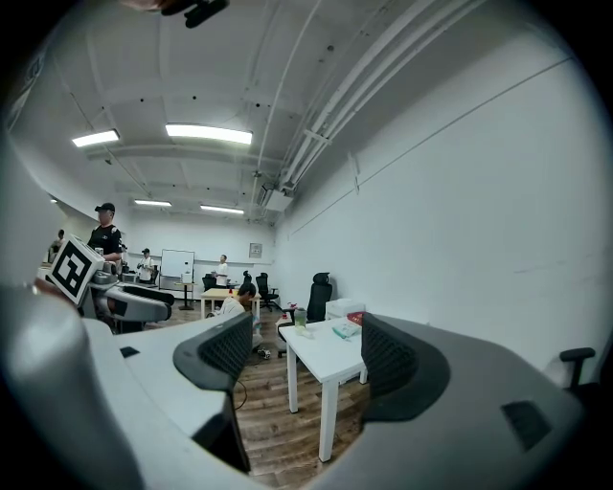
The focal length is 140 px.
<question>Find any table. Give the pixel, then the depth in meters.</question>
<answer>(321,360), 0.5m</answer>
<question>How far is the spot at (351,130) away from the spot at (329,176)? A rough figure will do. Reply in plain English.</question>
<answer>The spot at (329,176) lies at a distance from the spot at (351,130) of about 0.8m.</answer>
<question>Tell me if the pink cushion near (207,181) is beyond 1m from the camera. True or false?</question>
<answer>I can't spot any pink cushion.</answer>
